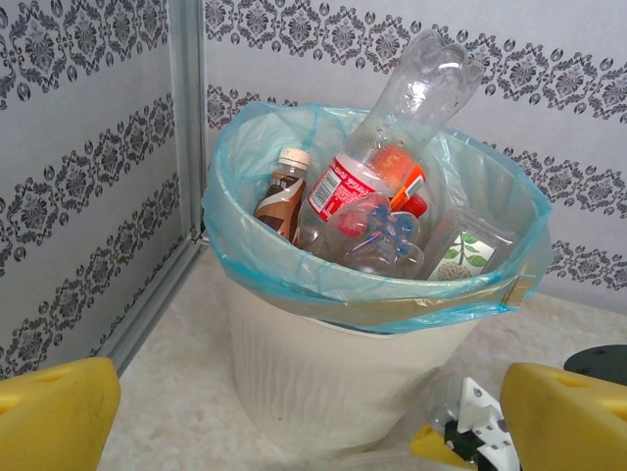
the blue-green bag @ (245, 245) is the destination; in depth from the camera, the white cap @ (294, 157) goes closer
The vertical direction in the picture that takes the blue-green bag @ (245, 245) to the white cap @ (294, 157) is up.
